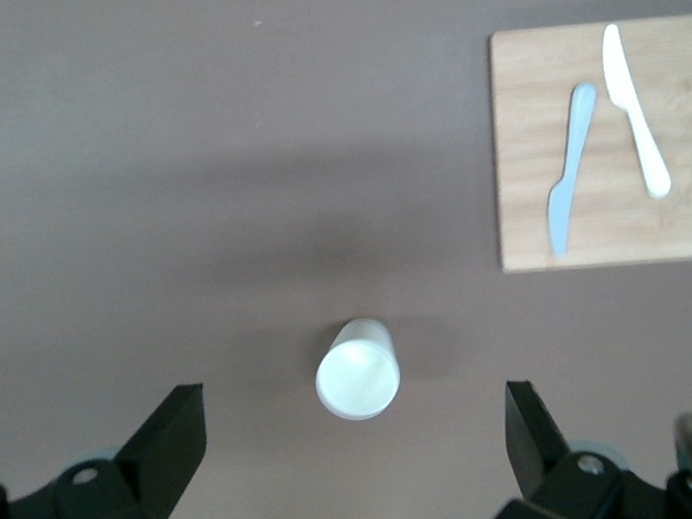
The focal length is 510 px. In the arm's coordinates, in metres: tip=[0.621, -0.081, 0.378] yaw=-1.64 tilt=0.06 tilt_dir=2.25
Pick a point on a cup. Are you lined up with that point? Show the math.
Cup: pixel (357, 379)
Spot straight below the gripper: (390, 204)
Error right in the image ≈ -0.033 m
Error up in the image ≈ -0.162 m
Image right, in the arm's axes = (cos(yaw), sin(yaw)) = (cos(-1.64), sin(-1.64)) = (-0.069, -0.998)
Image up, in the arm's axes = (-sin(yaw), cos(yaw)) = (0.998, -0.069)
Move = error right × image right + error up × image up = -0.033 × (-0.069, -0.998) + (-0.162) × (0.998, -0.069) = (-0.159, 0.044) m
Target = tip + move = (0.621, -0.081) + (-0.159, 0.044) = (0.462, -0.037) m
Length of the move = √((-0.159)² + 0.044²) = 0.165 m
Lined up (within 0.02 m)? 0.165 ≥ 0.02, so no
